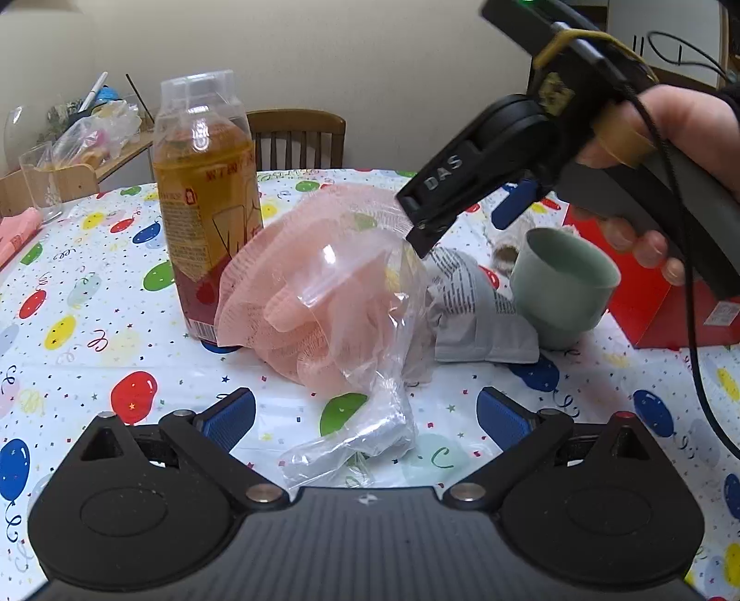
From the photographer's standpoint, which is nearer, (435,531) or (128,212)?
(435,531)

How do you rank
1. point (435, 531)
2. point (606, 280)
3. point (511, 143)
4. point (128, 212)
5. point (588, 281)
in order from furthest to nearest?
point (128, 212) > point (588, 281) > point (606, 280) > point (511, 143) > point (435, 531)

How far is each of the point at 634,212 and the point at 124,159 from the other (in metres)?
0.897

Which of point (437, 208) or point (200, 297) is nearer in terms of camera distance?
point (437, 208)

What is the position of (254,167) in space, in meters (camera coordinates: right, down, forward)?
(-0.068, -0.086, 0.191)

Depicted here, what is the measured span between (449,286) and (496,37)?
125.9 cm

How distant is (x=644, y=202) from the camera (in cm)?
11.5

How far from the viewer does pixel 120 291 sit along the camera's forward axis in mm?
283

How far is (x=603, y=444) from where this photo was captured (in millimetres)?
67

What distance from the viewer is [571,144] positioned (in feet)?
0.403

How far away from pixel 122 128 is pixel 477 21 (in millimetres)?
1186

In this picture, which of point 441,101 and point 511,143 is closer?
point 511,143

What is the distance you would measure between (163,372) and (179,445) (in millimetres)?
175

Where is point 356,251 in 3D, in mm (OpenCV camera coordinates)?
(-5, -29, 175)

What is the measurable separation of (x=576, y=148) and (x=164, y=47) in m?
1.274

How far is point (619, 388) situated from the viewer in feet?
0.738

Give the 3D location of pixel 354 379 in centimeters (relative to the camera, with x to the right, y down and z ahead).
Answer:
(-0.6, 3.9, 18.6)

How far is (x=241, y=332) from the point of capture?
206 mm

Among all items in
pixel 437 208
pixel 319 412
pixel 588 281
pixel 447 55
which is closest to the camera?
pixel 437 208

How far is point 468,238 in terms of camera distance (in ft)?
1.295

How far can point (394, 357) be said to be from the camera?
199 millimetres

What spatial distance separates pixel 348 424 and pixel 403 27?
4.049ft

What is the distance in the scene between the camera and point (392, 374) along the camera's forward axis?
0.196m
